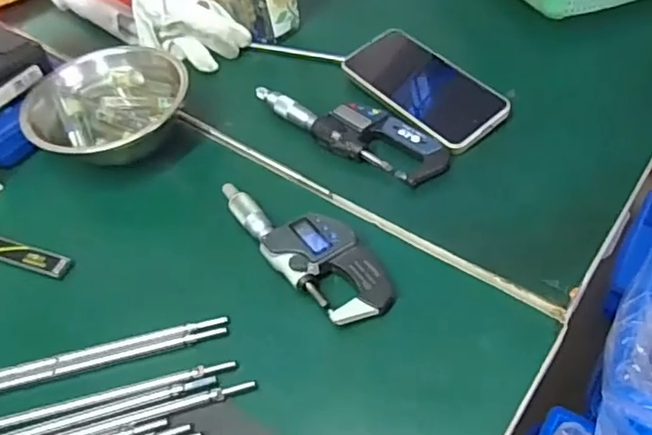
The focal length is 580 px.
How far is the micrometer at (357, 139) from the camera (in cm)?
50.7
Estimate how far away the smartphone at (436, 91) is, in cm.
52.1
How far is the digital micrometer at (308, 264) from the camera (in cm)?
42.0
